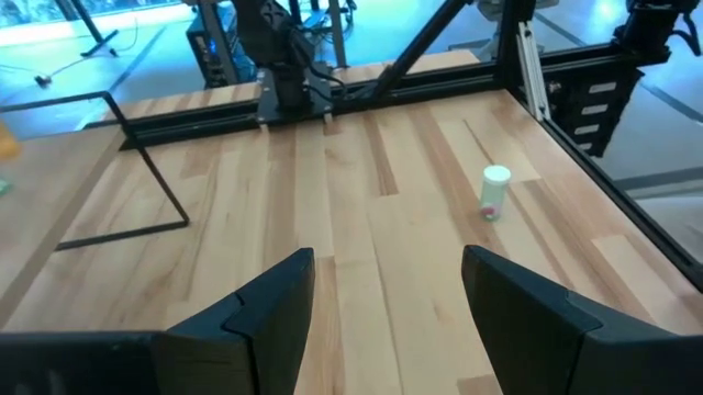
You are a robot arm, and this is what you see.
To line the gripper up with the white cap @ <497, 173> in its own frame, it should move 135 mm right and 43 mm down.
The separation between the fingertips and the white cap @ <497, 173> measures 294 mm.
